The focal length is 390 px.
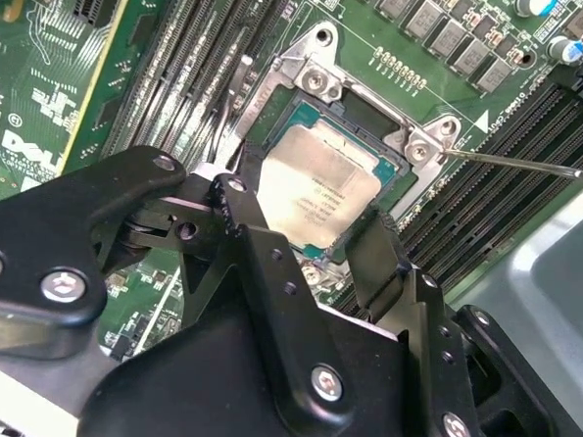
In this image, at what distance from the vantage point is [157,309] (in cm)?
19.6

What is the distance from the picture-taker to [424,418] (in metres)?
0.069

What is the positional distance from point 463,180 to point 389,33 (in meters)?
0.063

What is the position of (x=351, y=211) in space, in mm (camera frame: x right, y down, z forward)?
(24, -3, 156)

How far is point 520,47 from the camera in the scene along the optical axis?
0.430 feet

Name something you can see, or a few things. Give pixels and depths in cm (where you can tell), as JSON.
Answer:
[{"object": "open socket", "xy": [317, 75], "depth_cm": 13.1}, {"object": "thin metal lever", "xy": [523, 164]}, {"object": "cpu", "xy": [317, 187], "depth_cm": 15.1}]

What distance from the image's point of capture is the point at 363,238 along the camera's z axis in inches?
6.05

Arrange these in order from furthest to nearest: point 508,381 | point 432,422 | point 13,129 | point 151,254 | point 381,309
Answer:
point 151,254
point 13,129
point 381,309
point 508,381
point 432,422

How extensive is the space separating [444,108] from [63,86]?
0.141 metres

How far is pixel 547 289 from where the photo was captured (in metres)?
0.155

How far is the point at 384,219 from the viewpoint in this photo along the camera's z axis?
150 mm

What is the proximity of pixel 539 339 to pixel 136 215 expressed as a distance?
0.487 ft

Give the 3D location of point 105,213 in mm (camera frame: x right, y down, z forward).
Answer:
(-39, -1, 80)

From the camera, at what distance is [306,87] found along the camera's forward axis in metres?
0.134

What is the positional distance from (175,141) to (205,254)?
0.058 m

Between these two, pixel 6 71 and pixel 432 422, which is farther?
pixel 6 71

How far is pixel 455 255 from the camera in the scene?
17.3cm

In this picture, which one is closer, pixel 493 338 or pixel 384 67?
pixel 493 338
